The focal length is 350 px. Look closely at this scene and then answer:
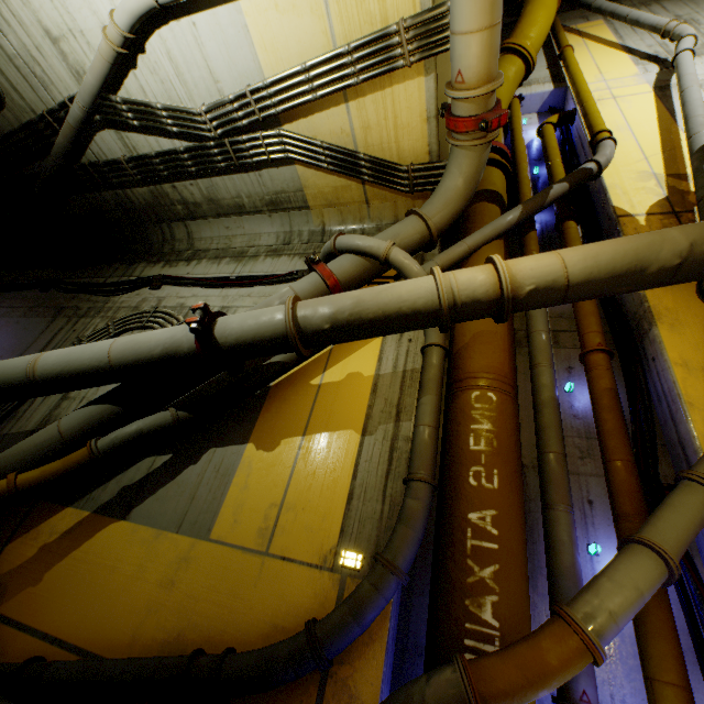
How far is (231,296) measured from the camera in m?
5.88

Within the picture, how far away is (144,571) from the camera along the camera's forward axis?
11.3 feet

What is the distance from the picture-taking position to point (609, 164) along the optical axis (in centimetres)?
575

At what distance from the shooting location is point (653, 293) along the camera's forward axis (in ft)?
13.4

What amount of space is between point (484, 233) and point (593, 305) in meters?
1.62

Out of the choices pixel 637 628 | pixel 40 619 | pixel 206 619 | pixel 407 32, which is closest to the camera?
pixel 637 628

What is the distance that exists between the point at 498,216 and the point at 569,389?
2783mm

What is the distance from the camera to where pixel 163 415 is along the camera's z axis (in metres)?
3.84

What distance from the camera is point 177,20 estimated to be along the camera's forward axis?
4.46 meters

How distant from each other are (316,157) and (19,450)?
5.27m

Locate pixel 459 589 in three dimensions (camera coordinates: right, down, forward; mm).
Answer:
(795, 1757, 2609)

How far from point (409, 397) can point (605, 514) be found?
6.84 ft

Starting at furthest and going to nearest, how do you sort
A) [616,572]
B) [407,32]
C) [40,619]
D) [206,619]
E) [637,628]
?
1. [407,32]
2. [40,619]
3. [206,619]
4. [637,628]
5. [616,572]

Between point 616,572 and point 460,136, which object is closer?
point 616,572

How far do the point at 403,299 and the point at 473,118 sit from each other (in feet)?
8.29

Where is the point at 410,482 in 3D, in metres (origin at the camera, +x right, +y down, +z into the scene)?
(0.53, 1.17, 3.15)

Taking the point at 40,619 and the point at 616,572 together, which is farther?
the point at 40,619

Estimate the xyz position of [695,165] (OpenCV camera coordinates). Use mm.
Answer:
(4494, -2437, 4602)

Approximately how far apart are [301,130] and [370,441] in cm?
456

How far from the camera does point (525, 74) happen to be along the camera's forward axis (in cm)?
812

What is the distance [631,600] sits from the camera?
83.0 inches

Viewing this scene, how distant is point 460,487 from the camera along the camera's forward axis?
3049mm
